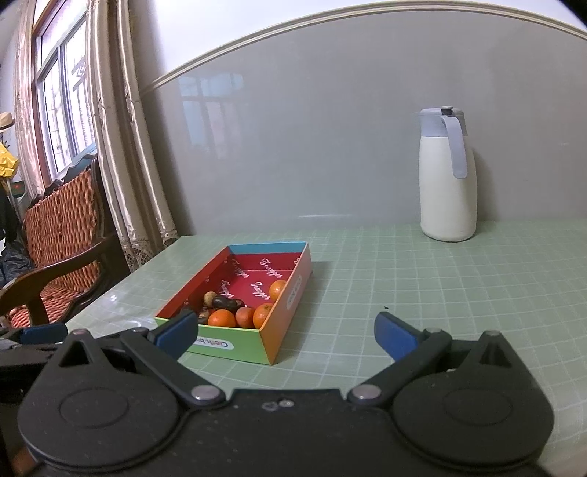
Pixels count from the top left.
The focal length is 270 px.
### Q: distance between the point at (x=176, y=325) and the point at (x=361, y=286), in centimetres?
~36.0 centimetres.

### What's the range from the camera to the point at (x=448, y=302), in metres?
~0.335 metres.

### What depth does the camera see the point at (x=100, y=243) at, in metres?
~0.790 metres.

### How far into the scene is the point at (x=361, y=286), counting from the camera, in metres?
~0.427 metres.

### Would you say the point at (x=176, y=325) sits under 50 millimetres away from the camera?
No.

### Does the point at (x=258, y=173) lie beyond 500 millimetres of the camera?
Yes.

